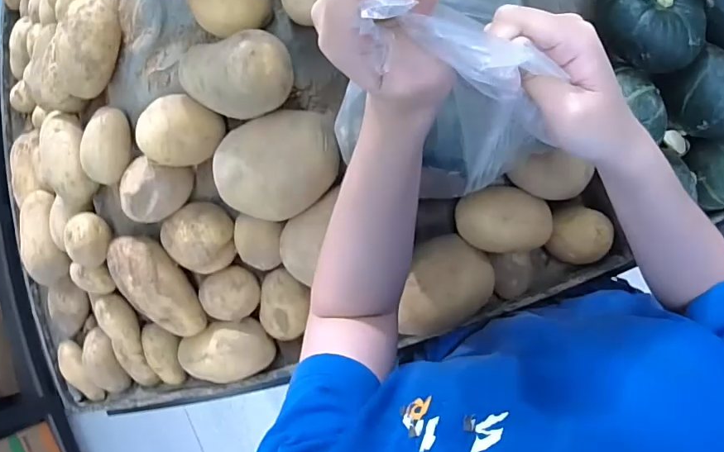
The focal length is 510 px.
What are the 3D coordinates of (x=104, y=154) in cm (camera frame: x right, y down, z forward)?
(-26.7, -6.2, 47.2)

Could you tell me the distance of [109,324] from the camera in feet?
1.894

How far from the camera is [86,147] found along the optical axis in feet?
1.558

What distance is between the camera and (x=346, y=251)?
1.099 ft

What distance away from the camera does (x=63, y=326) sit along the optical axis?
66.6 centimetres

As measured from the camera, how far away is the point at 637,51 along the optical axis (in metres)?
0.353

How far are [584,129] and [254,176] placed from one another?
0.286m

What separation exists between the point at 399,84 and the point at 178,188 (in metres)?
0.366

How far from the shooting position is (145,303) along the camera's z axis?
51.8 centimetres

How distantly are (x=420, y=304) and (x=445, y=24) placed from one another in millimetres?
319

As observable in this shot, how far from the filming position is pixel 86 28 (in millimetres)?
439

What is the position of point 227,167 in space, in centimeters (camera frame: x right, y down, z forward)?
(-12.0, -4.9, 43.7)

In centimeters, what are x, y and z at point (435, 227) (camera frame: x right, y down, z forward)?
(7.4, 0.1, 51.0)

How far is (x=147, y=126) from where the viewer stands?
1.450 feet

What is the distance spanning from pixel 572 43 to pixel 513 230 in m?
0.258

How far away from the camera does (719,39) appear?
14.09 inches
